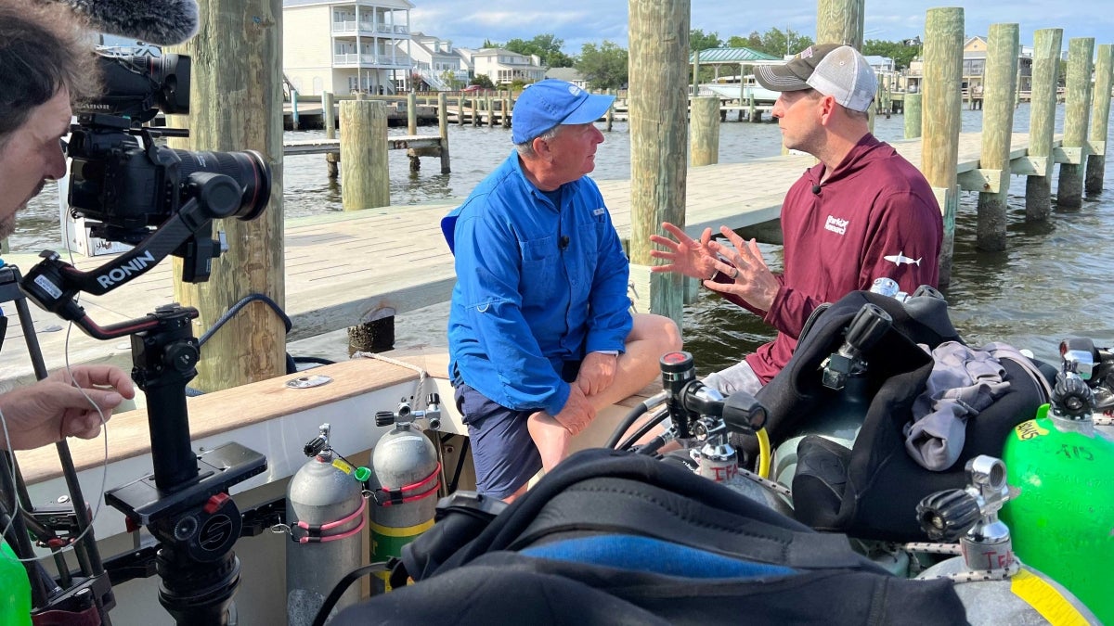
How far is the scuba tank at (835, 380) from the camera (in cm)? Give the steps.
Edges: (892, 319), (779, 488)
Real size: about 41.7 cm
Size in the image = sqrt((892 - 779)^2 + (488 - 319)^2) = 203 px
Focal length: about 920 px
Depth = focal length * real size / size in the image = 920 * 41.7 / 203 = 189.0 cm
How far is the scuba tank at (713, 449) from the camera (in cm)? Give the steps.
Edges: (663, 357), (790, 516)
Real size: about 35.5 cm
Size in the image = sqrt((790 - 663)^2 + (516 - 357)^2) = 203 px
Depth = focal length * real size / size in the image = 920 * 35.5 / 203 = 160.9 cm
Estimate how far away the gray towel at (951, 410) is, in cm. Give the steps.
Edges: (975, 349), (934, 471)
Real size: about 25.0 cm
Size in the image = sqrt((975 - 934)^2 + (471 - 349)^2) = 129 px
Depth = focal length * real size / size in the image = 920 * 25.0 / 129 = 178.3 cm
